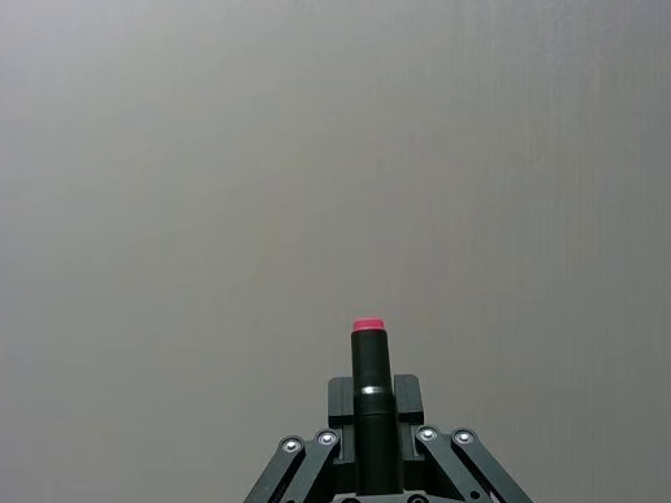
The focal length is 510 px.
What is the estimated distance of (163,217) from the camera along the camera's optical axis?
35.0 cm

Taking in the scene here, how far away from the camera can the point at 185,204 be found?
34.8 cm

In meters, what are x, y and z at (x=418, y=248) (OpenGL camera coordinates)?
(0.052, 0.002, -0.321)

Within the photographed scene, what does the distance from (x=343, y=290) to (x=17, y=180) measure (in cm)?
25.6

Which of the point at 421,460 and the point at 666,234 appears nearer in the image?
the point at 421,460

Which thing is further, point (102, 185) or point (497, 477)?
point (102, 185)

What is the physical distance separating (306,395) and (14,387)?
0.686 feet

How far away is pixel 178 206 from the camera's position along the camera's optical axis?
349mm

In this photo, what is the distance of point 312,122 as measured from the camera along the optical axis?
33.4 cm

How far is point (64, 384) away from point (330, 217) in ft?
0.70

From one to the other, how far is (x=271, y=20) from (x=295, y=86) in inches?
1.97

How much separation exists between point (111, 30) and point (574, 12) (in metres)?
0.31

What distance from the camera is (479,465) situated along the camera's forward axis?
123 mm

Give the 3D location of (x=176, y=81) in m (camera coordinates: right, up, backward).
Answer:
(-0.109, 0.117, -0.353)

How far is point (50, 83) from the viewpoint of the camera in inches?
14.68

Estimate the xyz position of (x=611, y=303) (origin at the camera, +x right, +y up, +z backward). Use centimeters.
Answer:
(16.8, -3.2, -30.2)

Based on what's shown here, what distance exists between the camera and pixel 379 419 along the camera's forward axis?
139 mm

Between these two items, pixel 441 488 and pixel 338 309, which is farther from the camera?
pixel 338 309

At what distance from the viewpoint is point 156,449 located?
347 mm

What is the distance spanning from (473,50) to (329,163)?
11.7 centimetres

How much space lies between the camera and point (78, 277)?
358 mm
